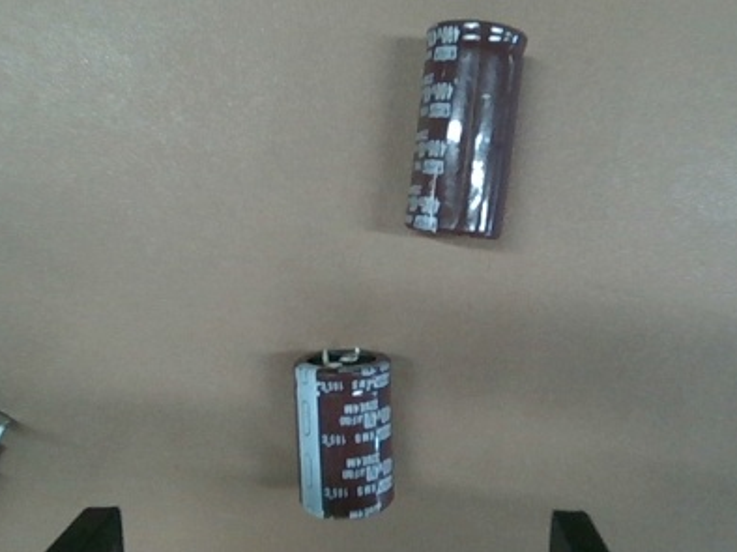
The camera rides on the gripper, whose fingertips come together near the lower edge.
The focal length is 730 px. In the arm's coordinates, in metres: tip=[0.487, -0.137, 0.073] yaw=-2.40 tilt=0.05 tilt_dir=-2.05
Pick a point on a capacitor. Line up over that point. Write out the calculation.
Capacitor: pixel (345, 435)
Spot straight below the gripper: (339, 472)
Error right in the picture ≈ 0.002 m
Error up in the picture ≈ 0.011 m
Picture right, in the arm's axes = (cos(yaw), sin(yaw)) = (cos(-2.40), sin(-2.40)) = (-0.737, -0.675)
Picture up, in the arm's axes = (-sin(yaw), cos(yaw)) = (0.675, -0.737)
Move = error right * picture right + error up * picture up = 0.002 * (-0.737, -0.675) + 0.011 * (0.675, -0.737) = (0.006, -0.009) m
New position = tip + move = (0.487, -0.137) + (0.006, -0.009) = (0.493, -0.146) m
Distance to move = sqrt(0.006^2 + (-0.009)^2) = 0.011 m
Lined up already (within 0.02 m)? 0.011 < 0.02, so yes
